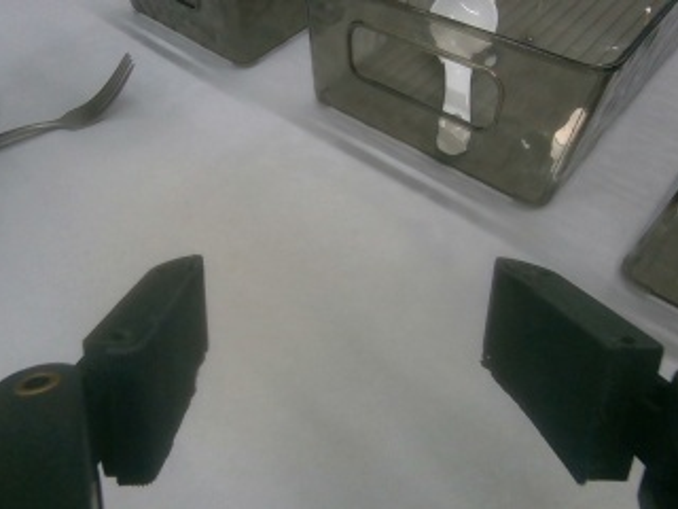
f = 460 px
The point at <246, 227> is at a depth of 23.1 cm.
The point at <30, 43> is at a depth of 34.6 cm.
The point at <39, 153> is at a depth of 27.1 cm.
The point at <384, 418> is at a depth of 17.6 cm.
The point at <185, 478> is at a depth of 16.4 cm.
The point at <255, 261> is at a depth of 21.9 cm.
